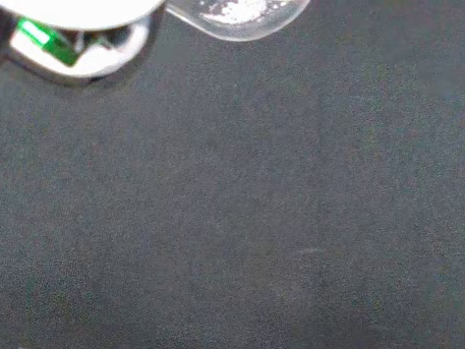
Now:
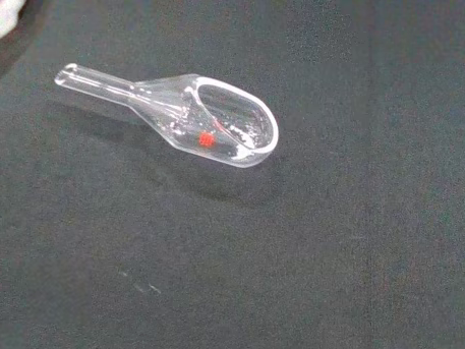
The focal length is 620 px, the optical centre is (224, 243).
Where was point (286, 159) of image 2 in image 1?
[213, 147]
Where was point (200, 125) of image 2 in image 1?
moved
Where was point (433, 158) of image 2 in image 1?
[404, 135]
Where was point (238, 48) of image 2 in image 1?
out of view
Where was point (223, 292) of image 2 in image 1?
[127, 348]
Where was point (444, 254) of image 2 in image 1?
[418, 268]
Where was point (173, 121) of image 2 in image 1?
moved
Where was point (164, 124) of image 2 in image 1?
moved
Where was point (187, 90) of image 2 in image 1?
moved
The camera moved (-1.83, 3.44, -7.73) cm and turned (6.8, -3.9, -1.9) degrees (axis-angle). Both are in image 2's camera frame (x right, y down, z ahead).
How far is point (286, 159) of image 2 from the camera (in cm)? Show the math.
In image 1: (213, 147)
Lens distortion: small
Corrected for the turn = (213, 147) rotated by (-6.8, 3.9, 1.9) degrees = (257, 222)
Shift in y = 222 − 159 = 63 px
Pixels from centre = 222 − 243 = -21 px
Depth = (focal length × move down − pixels from centre × move ahead) / shift = (620 × 3.44 − (-21) × (-7.73)) / 63 = (2132.8 − 162.33) / 63 = 1970.47 / 63 = 31.3 cm
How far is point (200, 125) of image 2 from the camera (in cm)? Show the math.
In image 1: it moved, so can't triangulate
Depth by eye ≈ 29.3 cm
